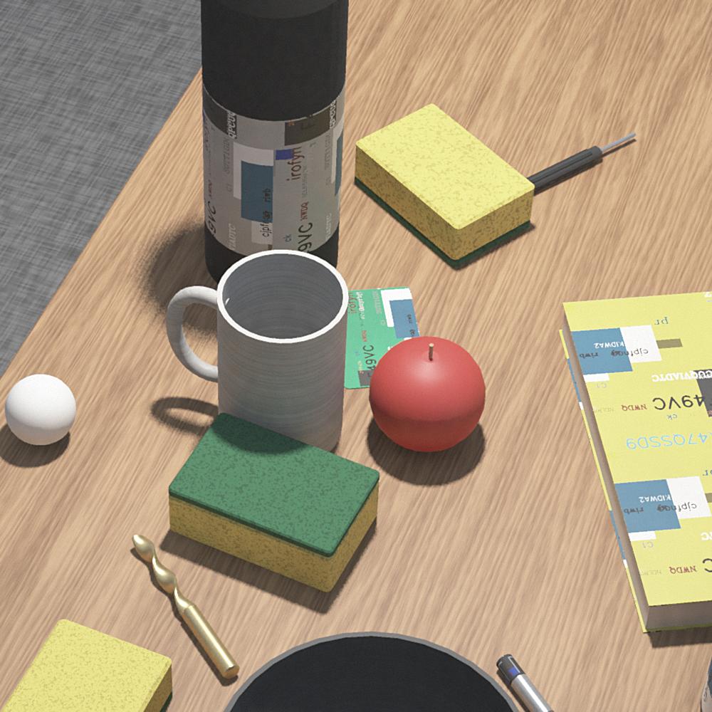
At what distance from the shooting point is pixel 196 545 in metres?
1.326

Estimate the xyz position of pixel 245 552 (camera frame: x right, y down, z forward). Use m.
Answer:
(-0.064, 0.114, 1.311)

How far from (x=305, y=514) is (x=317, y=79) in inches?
10.20

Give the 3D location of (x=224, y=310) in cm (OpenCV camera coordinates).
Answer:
(-7.6, -2.6, 130.4)

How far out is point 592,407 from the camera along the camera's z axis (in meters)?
1.377

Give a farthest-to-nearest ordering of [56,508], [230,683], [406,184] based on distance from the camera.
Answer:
[406,184]
[56,508]
[230,683]

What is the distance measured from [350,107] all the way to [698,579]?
1.573 ft

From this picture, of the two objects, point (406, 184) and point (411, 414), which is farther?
point (406, 184)

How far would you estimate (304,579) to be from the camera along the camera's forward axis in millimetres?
1304

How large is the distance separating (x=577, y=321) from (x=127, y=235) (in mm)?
307

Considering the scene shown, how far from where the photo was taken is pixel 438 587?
1.311m

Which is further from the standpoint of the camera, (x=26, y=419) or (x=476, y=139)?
(x=476, y=139)

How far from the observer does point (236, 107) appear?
4.434ft

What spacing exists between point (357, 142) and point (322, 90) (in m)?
0.172

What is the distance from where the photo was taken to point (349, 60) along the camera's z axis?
1638mm

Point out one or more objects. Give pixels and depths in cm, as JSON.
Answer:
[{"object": "screwdriver", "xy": [572, 164], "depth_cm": 155.4}, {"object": "ball", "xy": [40, 409], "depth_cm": 134.4}]

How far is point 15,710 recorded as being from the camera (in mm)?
1201

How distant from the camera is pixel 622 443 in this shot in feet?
4.456
